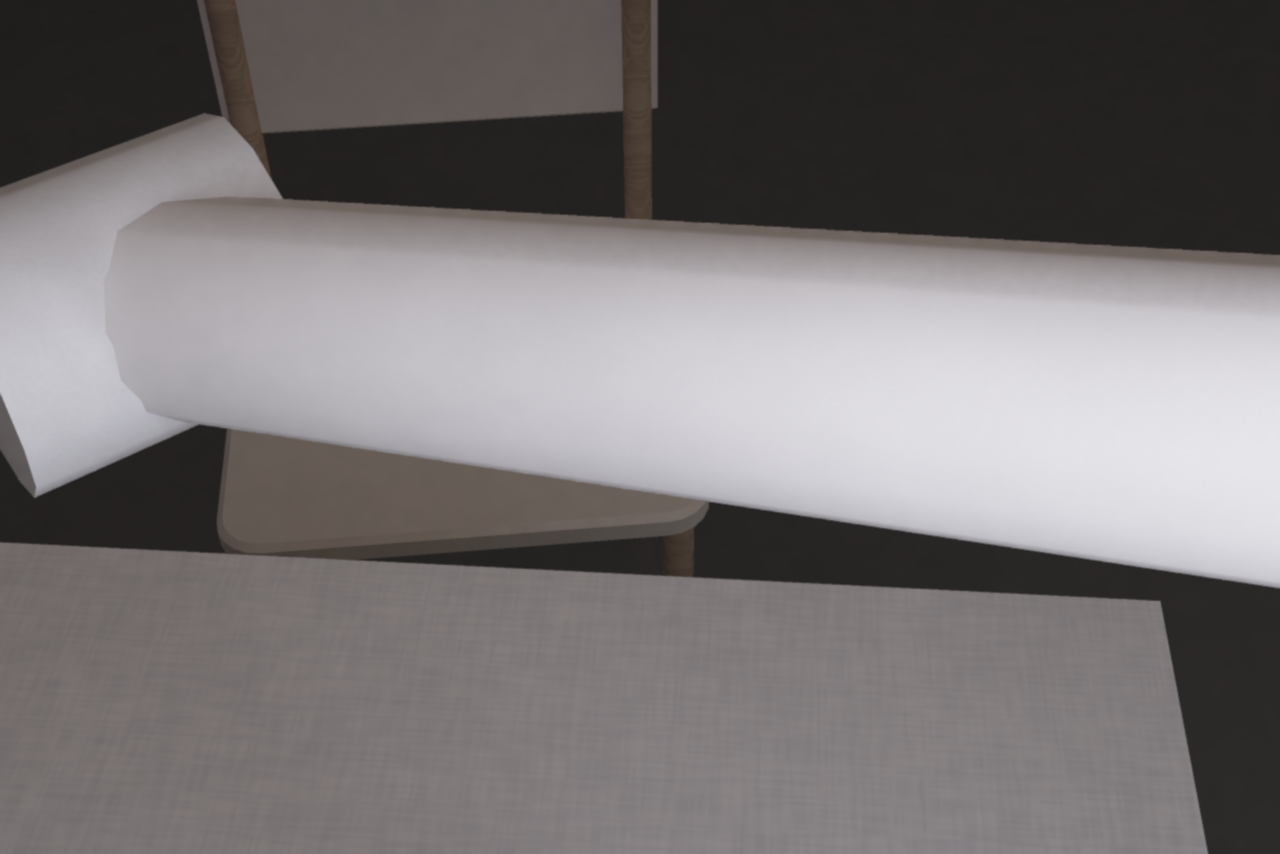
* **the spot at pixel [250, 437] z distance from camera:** 5.1 ft
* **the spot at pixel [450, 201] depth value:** 8.4 ft
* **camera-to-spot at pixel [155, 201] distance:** 1.3 ft
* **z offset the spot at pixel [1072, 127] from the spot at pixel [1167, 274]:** 7.9 ft
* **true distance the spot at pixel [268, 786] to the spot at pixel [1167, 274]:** 2.4 ft
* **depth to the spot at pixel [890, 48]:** 9.4 ft
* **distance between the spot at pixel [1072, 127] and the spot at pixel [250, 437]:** 5.3 ft
